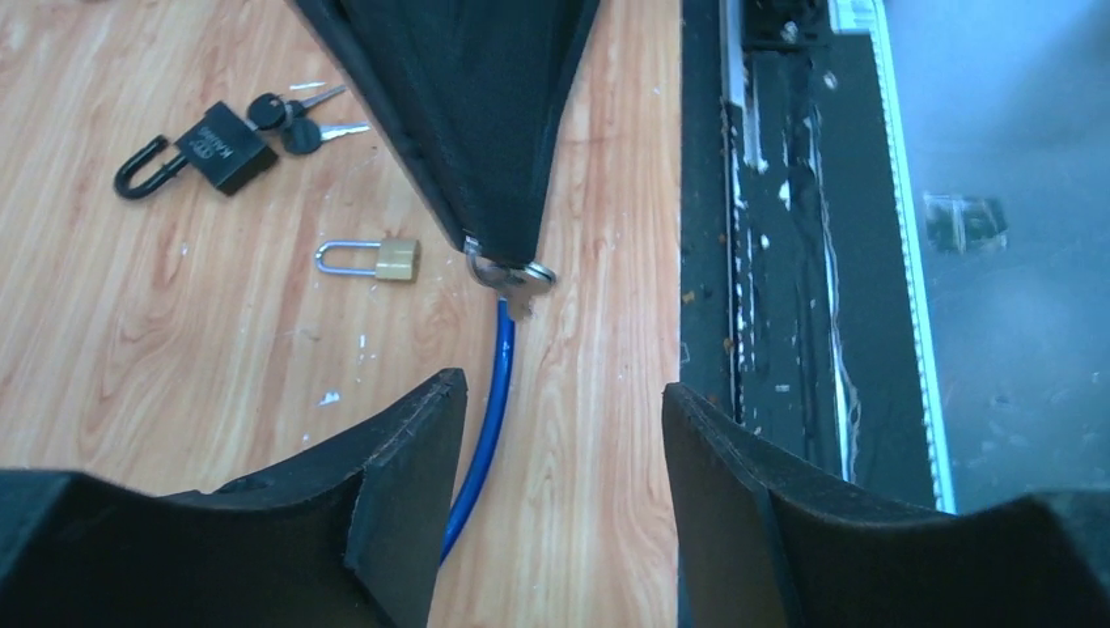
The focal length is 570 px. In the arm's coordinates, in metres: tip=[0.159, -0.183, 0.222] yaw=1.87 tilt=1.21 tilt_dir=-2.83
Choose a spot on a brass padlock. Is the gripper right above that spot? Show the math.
Brass padlock: at (398, 251)
Spot straight below the gripper: (580, 465)
Error right in the picture ~ -0.125 m
Error up in the picture ~ 0.139 m
Picture right, in the arm's axes = (cos(yaw), sin(yaw)) = (cos(1.87), sin(1.87)) = (-0.295, 0.956)
Picture up, in the arm's axes = (-sin(yaw), cos(yaw)) = (-0.956, -0.295)
Move = error right * picture right + error up * picture up = -0.125 * (-0.295, 0.956) + 0.139 * (-0.956, -0.295) = (-0.096, -0.161) m
Target = tip + move = (0.159, -0.183) + (-0.096, -0.161) = (0.063, -0.344) m
Distance to move = sqrt((-0.096)**2 + (-0.161)**2) = 0.187 m
Lined up (within 0.02 m)? 0.187 >= 0.02, so no
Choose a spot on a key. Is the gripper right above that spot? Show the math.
Key: at (306, 136)
Spot straight below the gripper: (580, 465)
Error right in the picture ~ -0.205 m
Error up in the picture ~ 0.233 m
Picture right, in the arm's axes = (cos(yaw), sin(yaw)) = (cos(1.87), sin(1.87)) = (-0.295, 0.956)
Picture up, in the arm's axes = (-sin(yaw), cos(yaw)) = (-0.956, -0.295)
Move = error right * picture right + error up * picture up = -0.205 * (-0.295, 0.956) + 0.233 * (-0.956, -0.295) = (-0.162, -0.265) m
Target = tip + move = (0.159, -0.183) + (-0.162, -0.265) = (-0.003, -0.448) m
Distance to move = sqrt((-0.162)**2 + (-0.265)**2) = 0.311 m
Lined up (within 0.02 m)? 0.311 >= 0.02, so no
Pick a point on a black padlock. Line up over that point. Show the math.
Black padlock: at (225, 149)
Spot straight below the gripper: (580, 465)
Error right in the picture ~ -0.251 m
Error up in the picture ~ 0.209 m
Picture right, in the arm's axes = (cos(yaw), sin(yaw)) = (cos(1.87), sin(1.87)) = (-0.295, 0.956)
Picture up, in the arm's axes = (-sin(yaw), cos(yaw)) = (-0.956, -0.295)
Move = error right * picture right + error up * picture up = -0.251 * (-0.295, 0.956) + 0.209 * (-0.956, -0.295) = (-0.126, -0.302) m
Target = tip + move = (0.159, -0.183) + (-0.126, -0.302) = (0.033, -0.485) m
Distance to move = sqrt((-0.126)**2 + (-0.302)**2) = 0.327 m
Lined up to begin with (within 0.02 m)? 0.327 >= 0.02, so no
